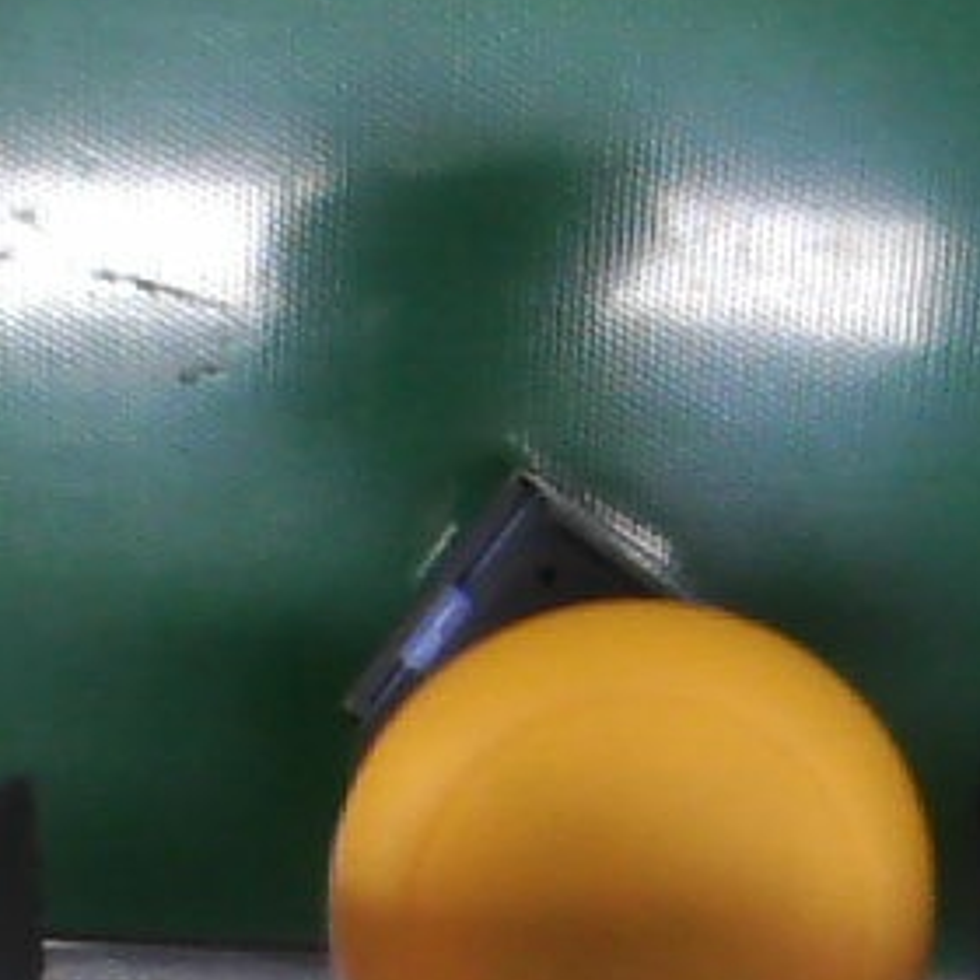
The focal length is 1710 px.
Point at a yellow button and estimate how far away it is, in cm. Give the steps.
Location: (635, 873)
Endpoints: (334, 901), (932, 901)
Size in pixels = 932 − 334 = 598 px
Real size ≈ 4.0 cm
Depth = focal length × real size / size in pixels = 1710 × 4.0 / 598 = 11.4 cm
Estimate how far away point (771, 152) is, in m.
0.173
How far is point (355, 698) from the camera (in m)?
0.179
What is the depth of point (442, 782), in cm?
11.1
